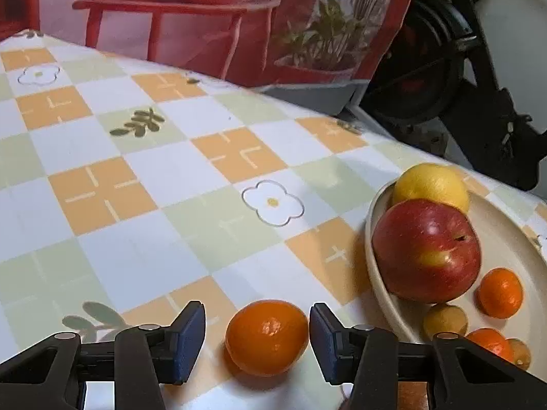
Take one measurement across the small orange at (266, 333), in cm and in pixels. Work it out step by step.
Real span ≈ 3.5 cm
Edges: (264, 376), (268, 299)
Apparent span = √((268 - 264)² + (376 - 299)²) = 77 px
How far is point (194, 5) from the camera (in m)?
0.65
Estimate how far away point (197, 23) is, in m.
0.69
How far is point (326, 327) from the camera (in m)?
0.12
